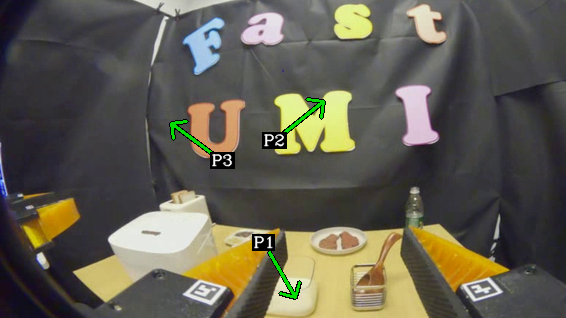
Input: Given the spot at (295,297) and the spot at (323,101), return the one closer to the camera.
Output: spot at (295,297)
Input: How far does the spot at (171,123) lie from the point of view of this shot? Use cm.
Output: 117.1
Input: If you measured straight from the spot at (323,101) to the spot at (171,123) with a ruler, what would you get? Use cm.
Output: 82.4
